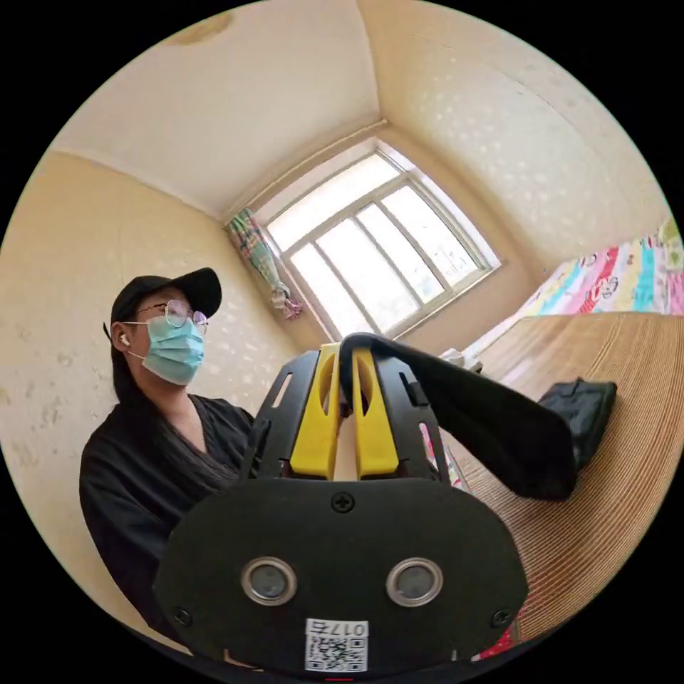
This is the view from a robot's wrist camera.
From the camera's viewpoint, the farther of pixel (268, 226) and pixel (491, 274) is pixel (268, 226).
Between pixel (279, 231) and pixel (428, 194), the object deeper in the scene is pixel (279, 231).
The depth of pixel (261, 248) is 1.55 metres.
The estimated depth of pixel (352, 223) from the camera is 1.66 metres.
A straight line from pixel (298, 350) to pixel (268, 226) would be 1.41 metres long.
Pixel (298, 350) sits 1.76 metres from the camera.
